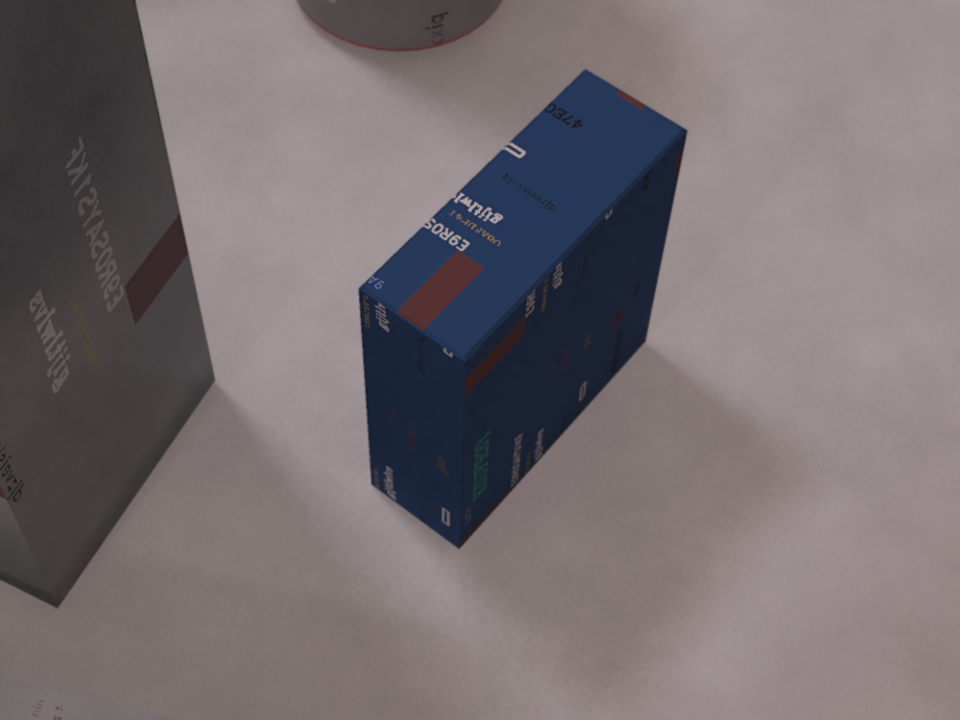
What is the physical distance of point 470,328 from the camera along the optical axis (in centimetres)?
33.0

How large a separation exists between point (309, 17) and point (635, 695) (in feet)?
0.73

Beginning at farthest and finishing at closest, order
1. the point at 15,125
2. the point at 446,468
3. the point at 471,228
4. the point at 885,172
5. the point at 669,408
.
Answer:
1. the point at 885,172
2. the point at 669,408
3. the point at 446,468
4. the point at 471,228
5. the point at 15,125

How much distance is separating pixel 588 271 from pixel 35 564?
0.452 ft

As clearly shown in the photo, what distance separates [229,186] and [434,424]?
13.0 centimetres

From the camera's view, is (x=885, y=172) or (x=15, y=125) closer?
(x=15, y=125)

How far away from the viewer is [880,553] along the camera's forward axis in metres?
0.40

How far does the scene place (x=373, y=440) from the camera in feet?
1.27

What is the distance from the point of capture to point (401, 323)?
33.4cm

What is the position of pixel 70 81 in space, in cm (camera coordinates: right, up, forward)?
(-7.3, 5.0, 29.8)

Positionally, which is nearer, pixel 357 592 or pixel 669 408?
pixel 357 592

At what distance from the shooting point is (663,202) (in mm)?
375

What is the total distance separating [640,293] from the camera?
0.40 m

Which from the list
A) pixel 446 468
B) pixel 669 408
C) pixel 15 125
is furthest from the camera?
pixel 669 408

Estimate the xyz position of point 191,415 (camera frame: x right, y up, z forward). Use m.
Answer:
(-0.072, -0.014, 0.417)

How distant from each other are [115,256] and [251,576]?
0.300 ft

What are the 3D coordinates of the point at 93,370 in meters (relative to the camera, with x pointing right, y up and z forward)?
(-0.082, -0.002, 0.354)

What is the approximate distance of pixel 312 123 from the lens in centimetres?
46.9

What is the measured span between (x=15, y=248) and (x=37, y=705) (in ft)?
0.35

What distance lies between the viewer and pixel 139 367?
1.232ft

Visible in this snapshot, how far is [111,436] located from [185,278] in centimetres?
4.0

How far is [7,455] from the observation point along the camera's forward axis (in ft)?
1.09

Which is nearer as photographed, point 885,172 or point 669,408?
point 669,408
